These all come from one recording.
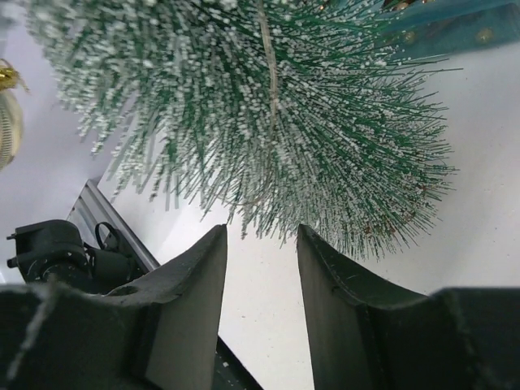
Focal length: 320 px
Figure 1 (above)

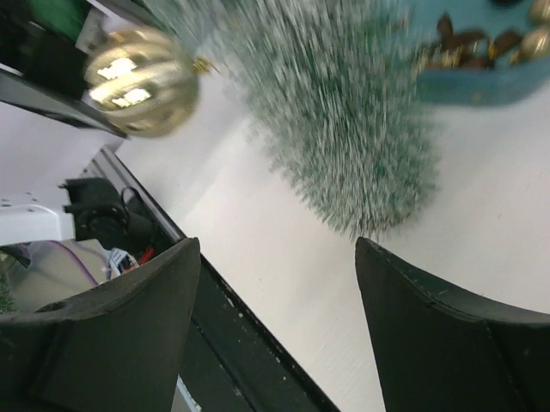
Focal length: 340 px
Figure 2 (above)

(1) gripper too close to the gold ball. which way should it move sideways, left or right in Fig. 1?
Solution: left
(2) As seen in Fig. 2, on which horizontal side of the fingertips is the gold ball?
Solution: left
